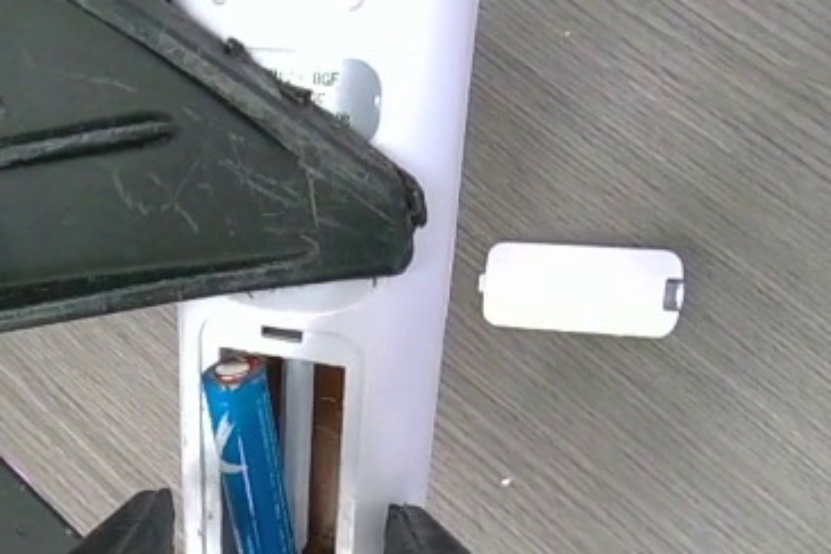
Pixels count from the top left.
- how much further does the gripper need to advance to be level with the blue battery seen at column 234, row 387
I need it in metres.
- 0.010 m.
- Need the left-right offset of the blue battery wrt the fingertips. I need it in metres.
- 0.006 m to the left.
